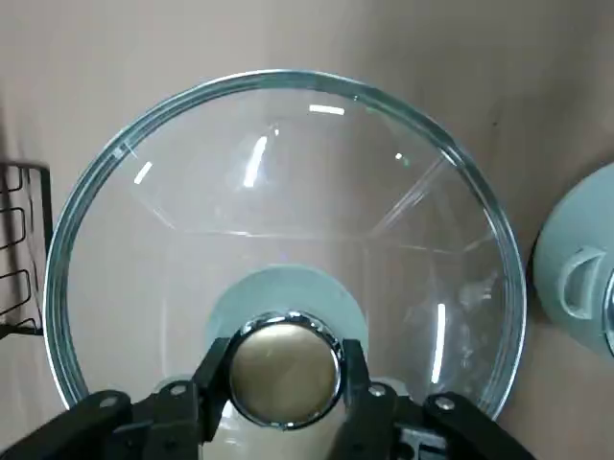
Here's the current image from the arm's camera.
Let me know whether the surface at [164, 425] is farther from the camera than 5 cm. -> Yes.
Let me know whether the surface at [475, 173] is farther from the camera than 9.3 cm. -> Yes.
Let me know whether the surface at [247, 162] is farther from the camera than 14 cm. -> Yes.
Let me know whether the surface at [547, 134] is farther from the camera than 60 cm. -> No.
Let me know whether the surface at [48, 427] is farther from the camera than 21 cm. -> No.
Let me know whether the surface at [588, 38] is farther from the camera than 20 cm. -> Yes.
